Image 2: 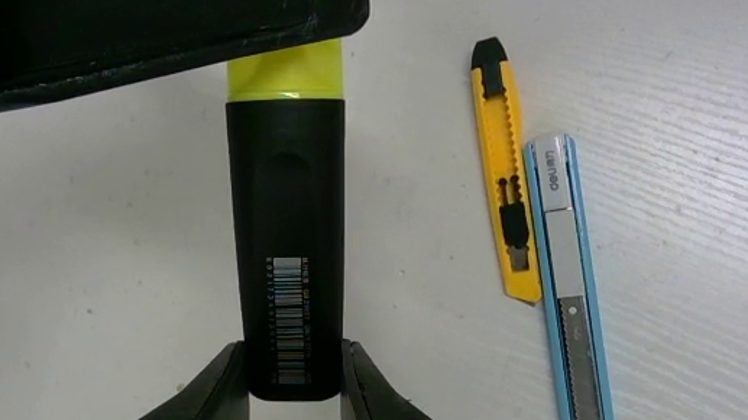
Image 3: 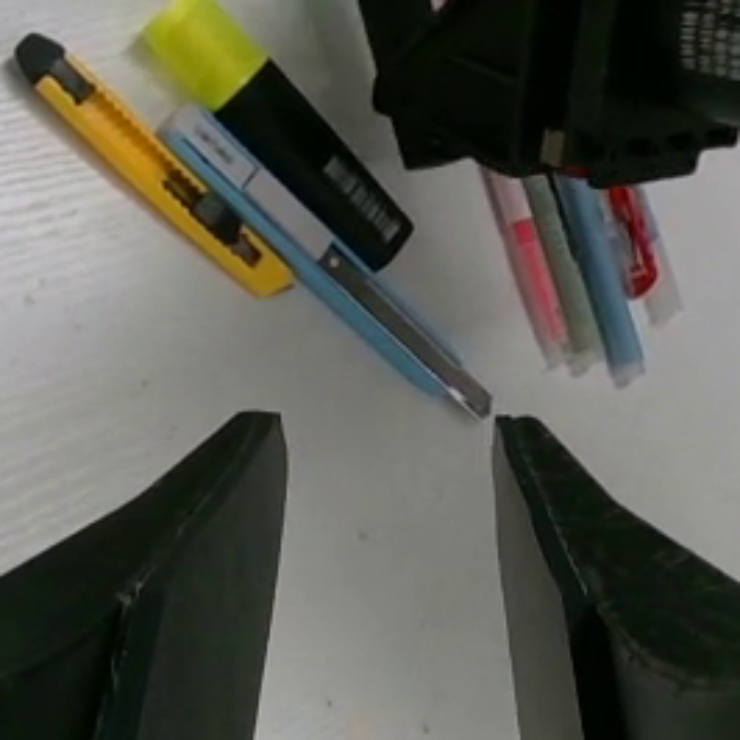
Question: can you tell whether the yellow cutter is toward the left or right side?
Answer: left

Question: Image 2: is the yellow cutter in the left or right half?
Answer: right

